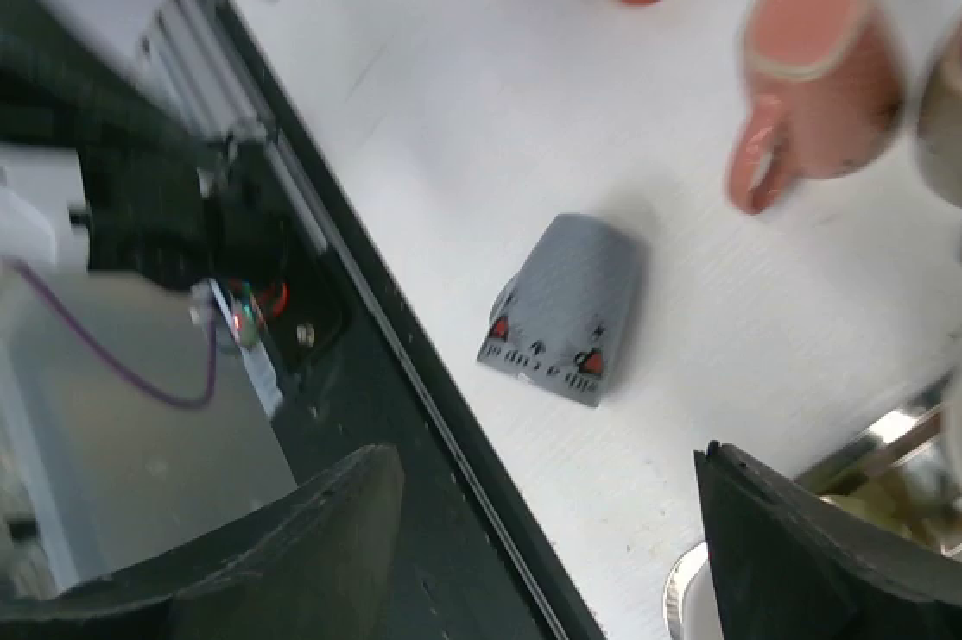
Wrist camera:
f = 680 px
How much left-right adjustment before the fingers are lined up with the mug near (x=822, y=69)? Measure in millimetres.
right by 100
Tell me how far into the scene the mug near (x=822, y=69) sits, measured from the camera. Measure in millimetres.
245
